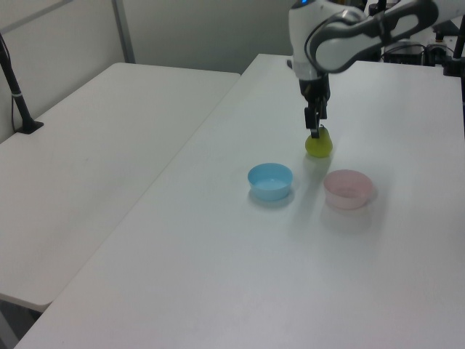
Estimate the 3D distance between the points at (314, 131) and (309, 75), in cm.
15.5
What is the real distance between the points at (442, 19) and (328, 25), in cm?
22.4
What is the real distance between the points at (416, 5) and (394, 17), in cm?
4.3
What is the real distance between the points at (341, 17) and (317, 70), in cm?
14.1
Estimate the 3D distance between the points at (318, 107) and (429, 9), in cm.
37.4
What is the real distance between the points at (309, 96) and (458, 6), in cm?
39.0
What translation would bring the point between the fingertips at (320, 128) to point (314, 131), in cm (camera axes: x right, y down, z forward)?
-2.4, 1.3, -5.4
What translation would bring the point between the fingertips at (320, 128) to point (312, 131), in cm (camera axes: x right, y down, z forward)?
-3.0, 1.3, -5.4
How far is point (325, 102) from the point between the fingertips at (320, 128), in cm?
7.6
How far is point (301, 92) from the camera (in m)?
1.14
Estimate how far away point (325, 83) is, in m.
1.11
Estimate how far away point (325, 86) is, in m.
1.11
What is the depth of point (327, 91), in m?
1.12
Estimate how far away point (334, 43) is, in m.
0.92
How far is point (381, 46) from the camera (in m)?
0.90
